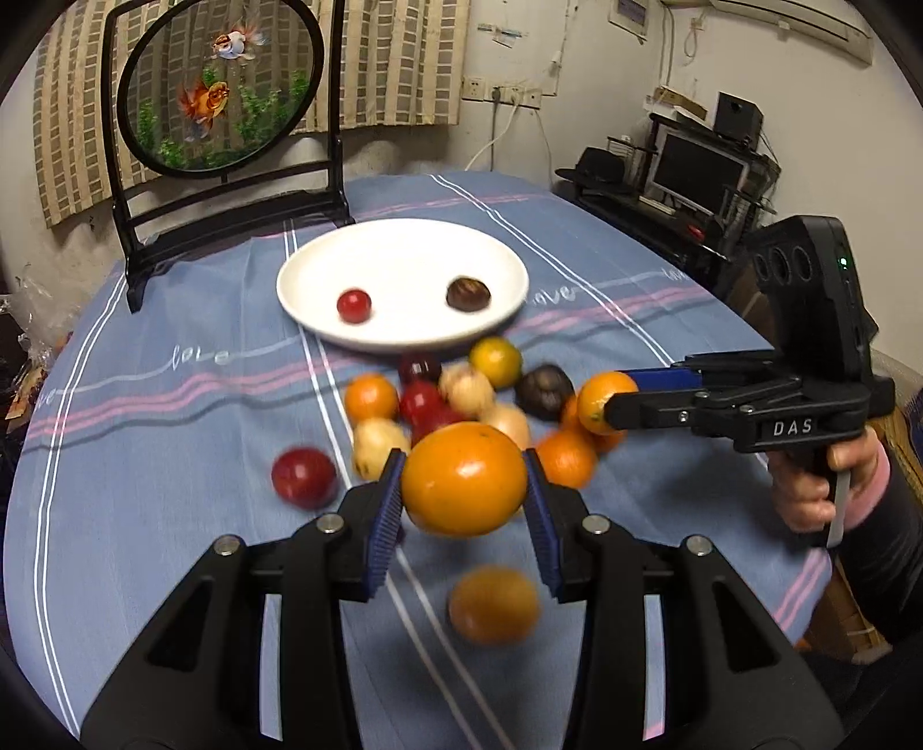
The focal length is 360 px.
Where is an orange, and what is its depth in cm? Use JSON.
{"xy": [494, 603], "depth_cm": 13.6}
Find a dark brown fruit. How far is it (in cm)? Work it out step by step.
Location: (469, 295)
Opposite edges: (447, 291), (490, 299)
Size in the image = √((490 − 447)² + (299 − 291)²) = 44 px
True size ≈ 4.2 cm
Depth = focal length × true size / size in the image = 360 × 4.2 / 44 = 34.4 cm
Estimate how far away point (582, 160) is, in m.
1.162
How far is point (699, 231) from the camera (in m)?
0.915
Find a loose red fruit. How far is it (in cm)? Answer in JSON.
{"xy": [304, 476], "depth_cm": 17.7}
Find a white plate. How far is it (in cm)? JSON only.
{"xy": [323, 260], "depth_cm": 37.8}
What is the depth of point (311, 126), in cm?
81.8
